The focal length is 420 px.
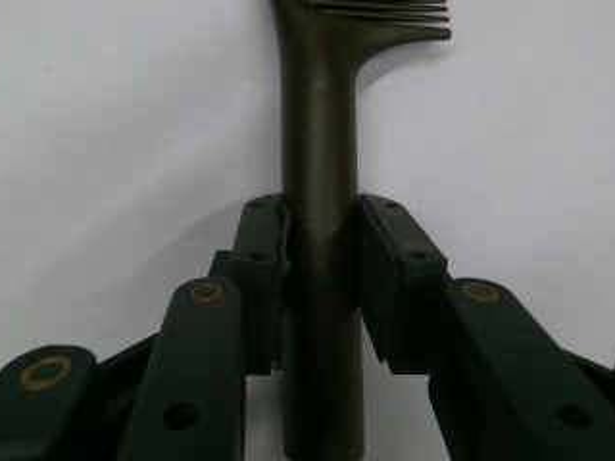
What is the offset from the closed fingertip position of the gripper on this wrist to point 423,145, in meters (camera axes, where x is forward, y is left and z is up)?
(0.005, -0.026, 0.026)

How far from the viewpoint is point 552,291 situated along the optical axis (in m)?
0.117

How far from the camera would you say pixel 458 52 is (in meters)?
0.119

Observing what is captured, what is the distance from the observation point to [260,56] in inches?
4.56

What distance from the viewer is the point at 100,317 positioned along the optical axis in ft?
0.360

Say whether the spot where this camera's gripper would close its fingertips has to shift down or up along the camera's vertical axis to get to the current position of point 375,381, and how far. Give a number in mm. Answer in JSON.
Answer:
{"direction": "down", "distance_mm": 39}

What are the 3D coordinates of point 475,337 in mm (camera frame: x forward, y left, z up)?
(62, -25, -16)

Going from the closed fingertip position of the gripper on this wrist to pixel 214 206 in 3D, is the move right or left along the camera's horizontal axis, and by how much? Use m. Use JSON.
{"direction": "left", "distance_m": 0.032}

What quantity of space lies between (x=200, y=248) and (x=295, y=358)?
0.135 feet

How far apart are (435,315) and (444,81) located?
0.236ft

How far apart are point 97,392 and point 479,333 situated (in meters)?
0.057

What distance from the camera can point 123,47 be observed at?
11.4 centimetres

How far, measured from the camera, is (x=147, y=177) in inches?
4.43

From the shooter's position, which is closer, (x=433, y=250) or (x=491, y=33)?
(x=433, y=250)

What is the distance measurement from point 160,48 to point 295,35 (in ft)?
0.143

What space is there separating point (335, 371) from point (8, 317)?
0.290ft

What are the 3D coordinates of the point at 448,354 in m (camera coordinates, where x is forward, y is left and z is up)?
(0.072, -0.024, -0.021)

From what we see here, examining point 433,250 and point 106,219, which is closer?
point 433,250

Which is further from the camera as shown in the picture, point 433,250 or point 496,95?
point 496,95

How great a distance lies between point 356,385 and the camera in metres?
0.091

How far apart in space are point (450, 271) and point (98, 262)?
0.096m

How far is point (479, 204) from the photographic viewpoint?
0.384ft

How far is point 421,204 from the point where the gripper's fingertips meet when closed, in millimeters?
27

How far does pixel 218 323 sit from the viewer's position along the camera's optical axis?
64mm

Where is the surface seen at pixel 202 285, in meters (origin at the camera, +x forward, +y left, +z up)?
(0.073, 0.019, -0.010)
